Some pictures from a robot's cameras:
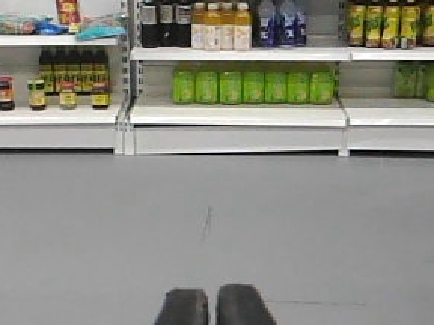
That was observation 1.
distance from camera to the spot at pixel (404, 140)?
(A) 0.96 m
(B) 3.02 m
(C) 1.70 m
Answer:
(B) 3.02 m
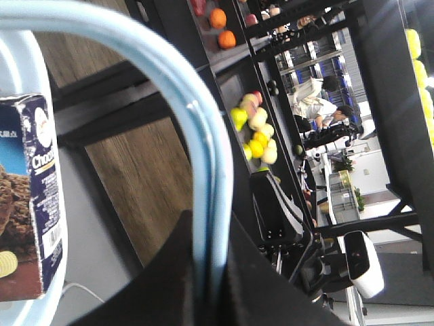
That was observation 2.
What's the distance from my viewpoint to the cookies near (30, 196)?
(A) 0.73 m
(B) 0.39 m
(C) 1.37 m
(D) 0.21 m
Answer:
(D) 0.21 m
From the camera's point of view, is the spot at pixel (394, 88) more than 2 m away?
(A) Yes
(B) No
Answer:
(B) No
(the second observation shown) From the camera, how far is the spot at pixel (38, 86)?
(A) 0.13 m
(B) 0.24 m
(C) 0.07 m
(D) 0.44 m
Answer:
(B) 0.24 m
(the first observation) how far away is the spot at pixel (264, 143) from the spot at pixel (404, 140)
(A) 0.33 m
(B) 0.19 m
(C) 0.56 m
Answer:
(C) 0.56 m
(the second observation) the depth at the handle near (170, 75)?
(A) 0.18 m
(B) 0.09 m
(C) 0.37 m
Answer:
(B) 0.09 m
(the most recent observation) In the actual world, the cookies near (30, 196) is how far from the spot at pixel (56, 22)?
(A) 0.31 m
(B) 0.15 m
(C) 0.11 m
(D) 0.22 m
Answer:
(B) 0.15 m
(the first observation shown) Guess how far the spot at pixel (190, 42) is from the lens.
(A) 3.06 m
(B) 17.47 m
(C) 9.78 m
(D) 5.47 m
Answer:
(A) 3.06 m
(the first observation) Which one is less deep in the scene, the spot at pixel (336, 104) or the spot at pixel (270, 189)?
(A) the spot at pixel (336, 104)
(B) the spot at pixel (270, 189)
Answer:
(B) the spot at pixel (270, 189)
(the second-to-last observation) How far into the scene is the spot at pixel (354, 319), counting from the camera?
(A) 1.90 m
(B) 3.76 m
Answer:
(A) 1.90 m
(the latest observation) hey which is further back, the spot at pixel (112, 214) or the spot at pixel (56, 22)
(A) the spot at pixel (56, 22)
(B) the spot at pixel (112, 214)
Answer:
(B) the spot at pixel (112, 214)
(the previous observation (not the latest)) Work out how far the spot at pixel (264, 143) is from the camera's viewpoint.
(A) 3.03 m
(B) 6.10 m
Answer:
(A) 3.03 m
